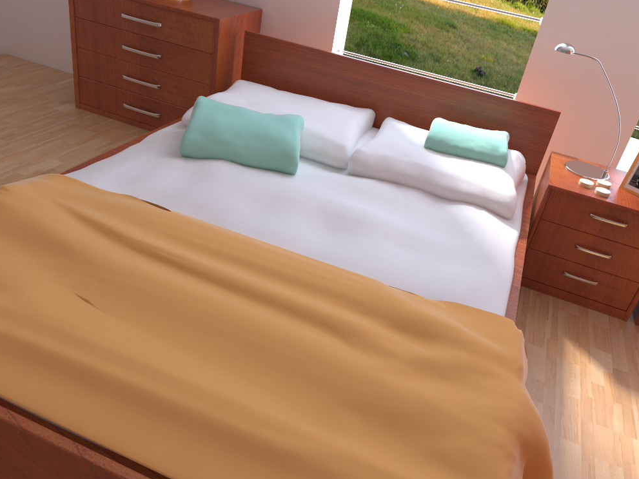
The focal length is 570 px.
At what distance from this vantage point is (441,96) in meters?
2.43

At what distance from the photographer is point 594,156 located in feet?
8.37

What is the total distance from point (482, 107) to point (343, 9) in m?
0.86

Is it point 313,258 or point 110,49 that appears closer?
point 313,258

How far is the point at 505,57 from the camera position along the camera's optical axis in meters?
4.44

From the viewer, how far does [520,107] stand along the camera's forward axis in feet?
7.66

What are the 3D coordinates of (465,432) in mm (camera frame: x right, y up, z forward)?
(275, -365, 1079)

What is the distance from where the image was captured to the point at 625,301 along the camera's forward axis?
2.07 meters

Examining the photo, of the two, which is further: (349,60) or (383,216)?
(349,60)

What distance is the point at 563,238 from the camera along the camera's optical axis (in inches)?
81.0

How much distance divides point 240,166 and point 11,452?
1.15 meters

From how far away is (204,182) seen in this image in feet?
6.01

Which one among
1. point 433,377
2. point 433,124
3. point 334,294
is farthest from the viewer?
point 433,124

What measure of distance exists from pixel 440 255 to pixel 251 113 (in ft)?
2.89

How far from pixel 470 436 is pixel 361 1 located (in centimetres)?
413

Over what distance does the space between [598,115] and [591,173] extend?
505mm

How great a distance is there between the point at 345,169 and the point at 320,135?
166mm

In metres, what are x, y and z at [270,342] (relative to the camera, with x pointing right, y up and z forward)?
(-0.10, -0.22, 1.21)

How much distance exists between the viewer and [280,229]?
5.36 ft

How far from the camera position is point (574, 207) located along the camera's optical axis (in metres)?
1.99

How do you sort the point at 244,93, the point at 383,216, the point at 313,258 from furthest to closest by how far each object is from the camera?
the point at 244,93, the point at 383,216, the point at 313,258

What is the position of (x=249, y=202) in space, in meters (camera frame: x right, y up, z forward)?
(-0.22, 0.12, 1.78)

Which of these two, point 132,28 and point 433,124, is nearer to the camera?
point 433,124
